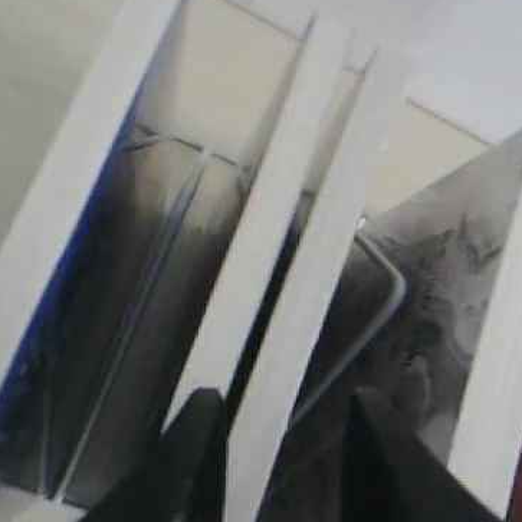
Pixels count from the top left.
**Question:** Left/right offset of the blue book at (x=20, y=368) with respect to the end effector?
**Answer:** 5.9 cm left

**Question:** Going 9 cm along the direction the fingers point: short of the blue book at (x=20, y=368) still? Reply YES or NO.
**Answer:** NO

